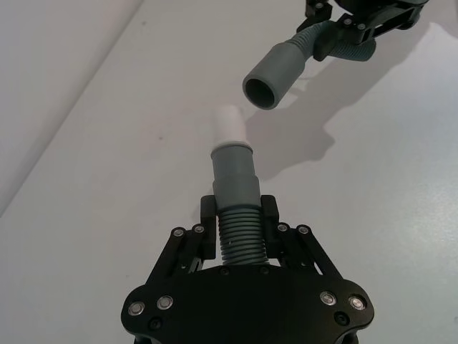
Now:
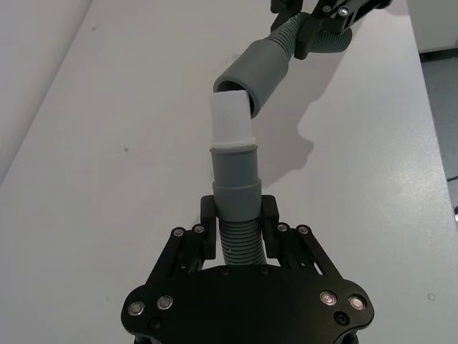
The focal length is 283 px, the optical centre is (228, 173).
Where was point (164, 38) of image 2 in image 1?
[211, 39]
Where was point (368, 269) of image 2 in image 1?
[393, 285]
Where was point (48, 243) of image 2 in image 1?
[80, 216]
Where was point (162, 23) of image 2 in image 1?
[211, 25]
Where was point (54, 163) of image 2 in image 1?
[94, 144]
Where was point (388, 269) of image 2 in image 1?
[415, 288]
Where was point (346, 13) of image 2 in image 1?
moved
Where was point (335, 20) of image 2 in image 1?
moved
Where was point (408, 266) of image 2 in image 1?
[437, 288]
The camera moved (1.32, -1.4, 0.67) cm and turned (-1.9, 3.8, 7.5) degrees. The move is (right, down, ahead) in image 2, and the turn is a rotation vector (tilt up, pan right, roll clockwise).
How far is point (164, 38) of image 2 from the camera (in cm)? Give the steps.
Match in image 1: (211, 39)
Lens distortion: small
Without the rotation = (211, 39) rotated by (1.9, -3.8, -7.5) degrees = (173, 31)
Disparity in x = 173 - 164 = 9 px, too small to triangulate
Depth by eye ~ 42.1 cm
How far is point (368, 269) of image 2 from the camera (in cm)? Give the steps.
Match in image 1: (393, 285)
Lens distortion: small
Without the rotation = (393, 285) rotated by (1.9, -3.8, -7.5) degrees = (379, 250)
Disparity in y = 250 - 269 = -19 px
Pixels from centre = 250 - 173 = 77 px
Depth = (focal length * move down - pixels from centre * move ahead) / disparity = (283 * (-1.4) - 77 * 0.67) / (-19) = (-396.2 - 51.59) / (-19) = -447.79 / (-19) = 23.6 cm
